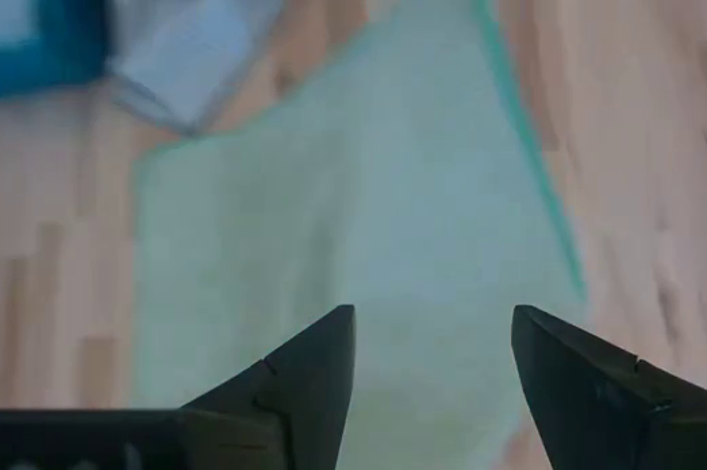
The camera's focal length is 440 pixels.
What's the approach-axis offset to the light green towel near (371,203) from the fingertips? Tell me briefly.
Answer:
About 21.1 cm along the axis.
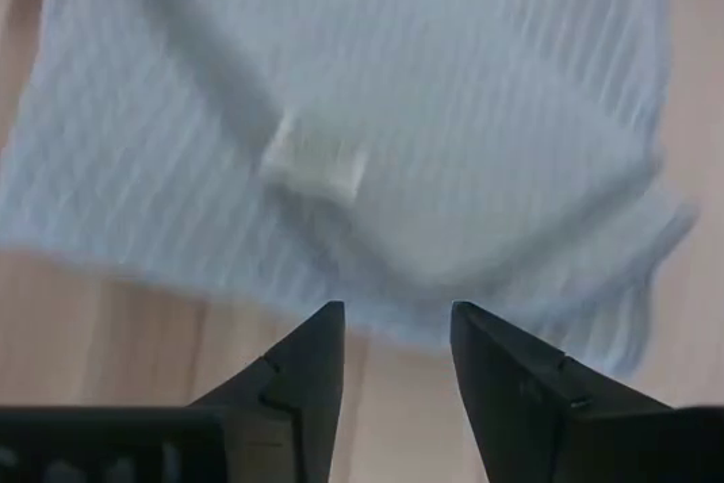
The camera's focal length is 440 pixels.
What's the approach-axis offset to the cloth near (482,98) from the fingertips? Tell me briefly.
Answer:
About 6.8 cm along the axis.
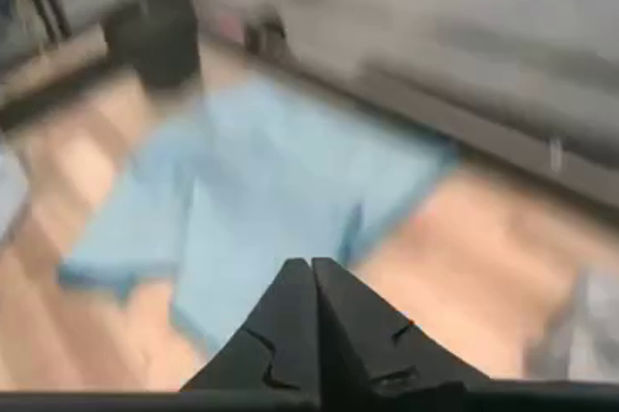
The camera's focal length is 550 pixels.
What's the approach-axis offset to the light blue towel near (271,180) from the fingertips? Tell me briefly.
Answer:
About 39.1 cm along the axis.
